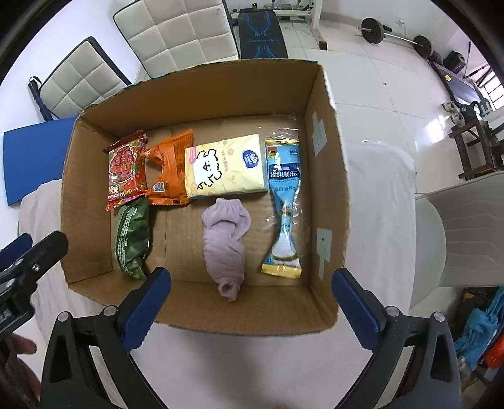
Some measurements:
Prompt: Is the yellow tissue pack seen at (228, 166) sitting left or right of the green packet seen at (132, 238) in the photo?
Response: Right.

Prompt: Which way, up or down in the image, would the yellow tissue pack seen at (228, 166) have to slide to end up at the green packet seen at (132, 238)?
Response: Down.

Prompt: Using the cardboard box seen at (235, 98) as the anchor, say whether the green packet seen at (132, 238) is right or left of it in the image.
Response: Left.

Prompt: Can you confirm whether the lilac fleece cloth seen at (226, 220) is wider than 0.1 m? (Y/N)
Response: N.

